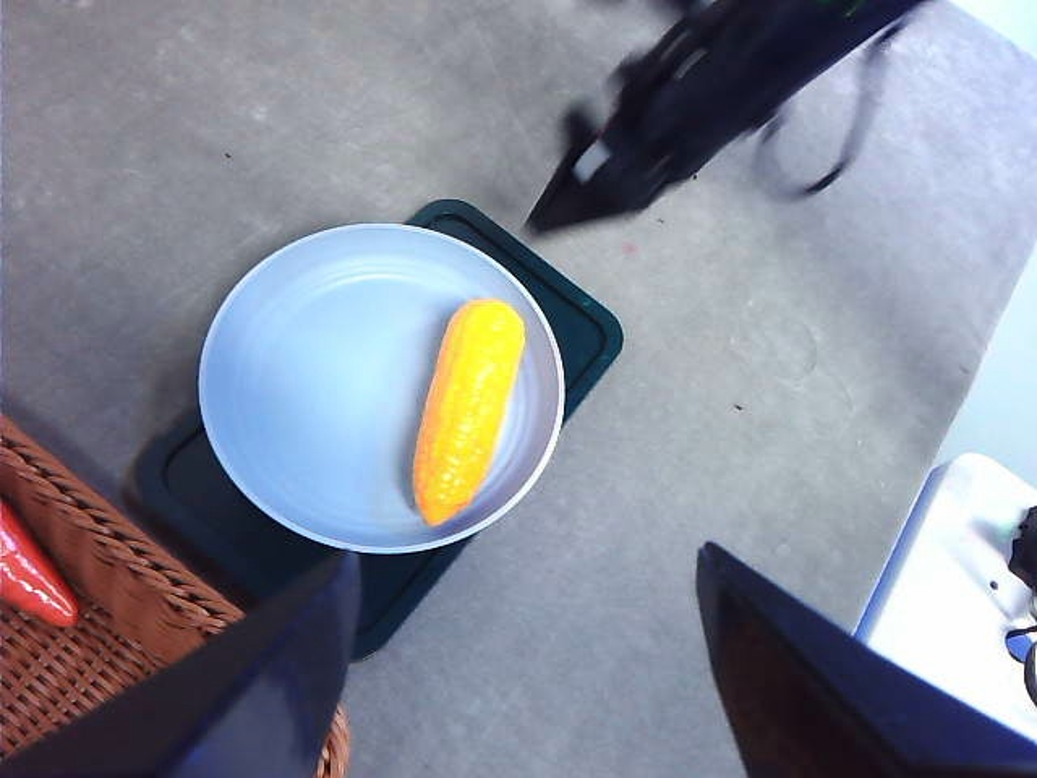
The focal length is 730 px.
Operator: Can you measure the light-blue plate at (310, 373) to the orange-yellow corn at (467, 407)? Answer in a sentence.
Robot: I get 4 in.
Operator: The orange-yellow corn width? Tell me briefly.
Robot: Looks like 2 in.
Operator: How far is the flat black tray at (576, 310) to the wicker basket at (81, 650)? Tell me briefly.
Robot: 13 in or so.
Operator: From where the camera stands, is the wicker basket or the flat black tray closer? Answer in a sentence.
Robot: The wicker basket is closer.
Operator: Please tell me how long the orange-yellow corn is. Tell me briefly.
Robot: 6 in end to end.
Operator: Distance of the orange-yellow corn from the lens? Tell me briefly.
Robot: Close to 16 in.
